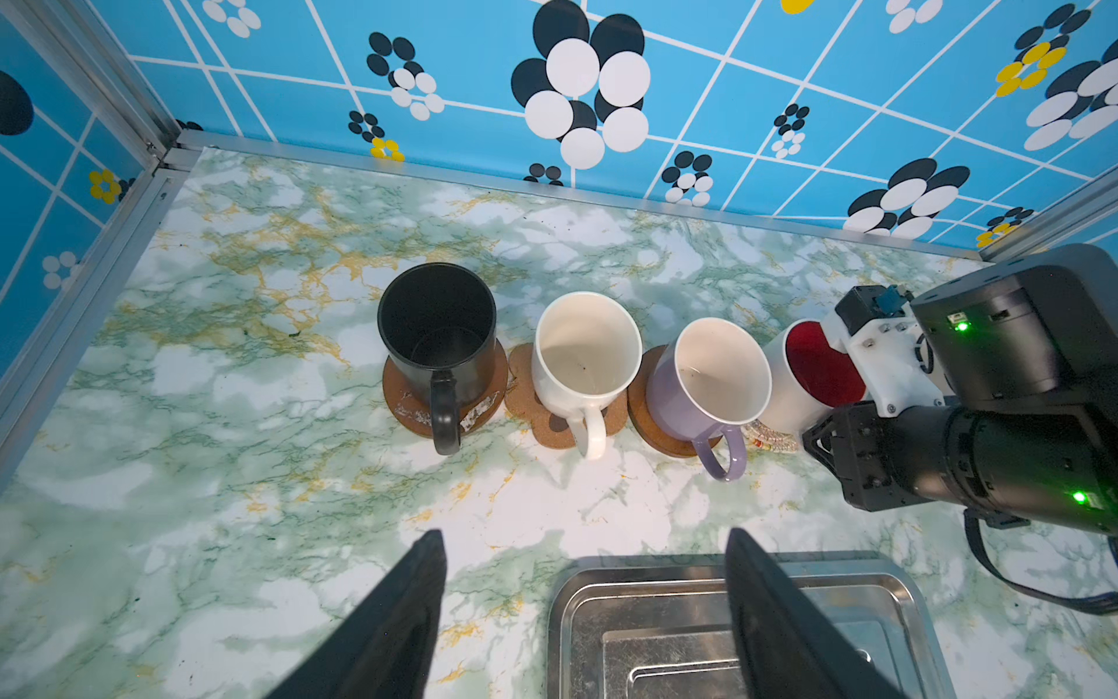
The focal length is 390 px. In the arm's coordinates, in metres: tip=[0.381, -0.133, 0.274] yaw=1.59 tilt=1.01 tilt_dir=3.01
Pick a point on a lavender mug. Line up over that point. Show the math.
Lavender mug: at (712, 377)
Where the gripper would land: (503, 562)
Gap right in the image ≈ 0.186 m
Gap up in the image ≈ 0.148 m
Image right, in the arm's axes = (cos(yaw), sin(yaw)) = (cos(1.59), sin(1.59)) = (-0.019, 1.000)
Image up, in the arm's axes = (-sin(yaw), cos(yaw)) = (-1.000, -0.019)
Move = gap right · image right + gap up · image up = 0.186 · (-0.019, 1.000) + 0.148 · (-1.000, -0.019) = (-0.152, 0.183) m
Goal = tip + move = (0.381, -0.133) + (-0.152, 0.183) = (0.229, 0.050) m
Distance to move = √((-0.152)² + 0.183²) = 0.238 m
Lined up before moving (within 0.02 m)? 0.238 ≥ 0.02, so no
